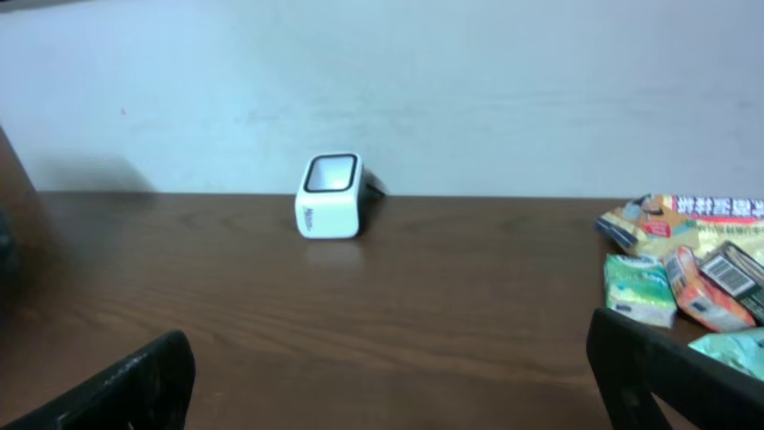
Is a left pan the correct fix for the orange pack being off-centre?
no

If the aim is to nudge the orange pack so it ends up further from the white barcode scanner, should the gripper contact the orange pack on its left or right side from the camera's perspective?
left

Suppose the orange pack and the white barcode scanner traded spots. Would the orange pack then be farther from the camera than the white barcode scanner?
yes

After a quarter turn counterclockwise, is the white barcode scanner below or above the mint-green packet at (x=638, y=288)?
below

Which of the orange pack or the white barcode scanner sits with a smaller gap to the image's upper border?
the white barcode scanner

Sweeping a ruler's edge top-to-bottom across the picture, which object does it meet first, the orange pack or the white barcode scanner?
the white barcode scanner

